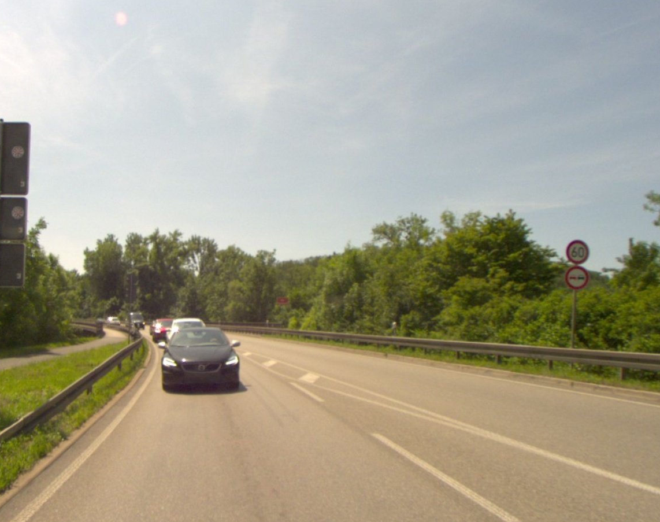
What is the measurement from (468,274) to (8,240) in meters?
21.4

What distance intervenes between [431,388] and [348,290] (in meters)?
21.1

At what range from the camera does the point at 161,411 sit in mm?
9002

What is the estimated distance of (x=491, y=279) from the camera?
24.7 m

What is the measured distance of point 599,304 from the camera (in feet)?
58.3

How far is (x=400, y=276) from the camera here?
1184 inches

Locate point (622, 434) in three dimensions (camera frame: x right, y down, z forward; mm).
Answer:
(3853, 2445, 8230)

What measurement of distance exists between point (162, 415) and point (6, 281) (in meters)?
3.56

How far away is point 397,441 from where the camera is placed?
7.36 meters

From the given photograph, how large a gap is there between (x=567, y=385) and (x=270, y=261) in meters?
58.2

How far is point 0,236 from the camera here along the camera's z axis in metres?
7.99

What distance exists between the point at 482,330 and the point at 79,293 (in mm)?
24023

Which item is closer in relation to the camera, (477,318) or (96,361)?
(96,361)

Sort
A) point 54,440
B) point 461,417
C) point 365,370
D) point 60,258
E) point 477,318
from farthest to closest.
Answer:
point 60,258 → point 477,318 → point 365,370 → point 461,417 → point 54,440

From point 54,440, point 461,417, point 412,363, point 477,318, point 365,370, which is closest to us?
point 54,440

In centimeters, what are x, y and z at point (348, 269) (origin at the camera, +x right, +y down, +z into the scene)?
(70, 63, 3369)

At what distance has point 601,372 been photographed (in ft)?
47.9

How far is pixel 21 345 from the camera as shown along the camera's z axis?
24.5 metres

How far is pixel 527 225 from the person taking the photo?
27927 mm

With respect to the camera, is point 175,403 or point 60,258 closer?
point 175,403

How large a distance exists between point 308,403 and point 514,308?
39.5 feet

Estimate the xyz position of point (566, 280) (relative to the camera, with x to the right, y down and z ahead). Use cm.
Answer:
(525, 58, 1416)

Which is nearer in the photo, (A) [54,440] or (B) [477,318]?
(A) [54,440]
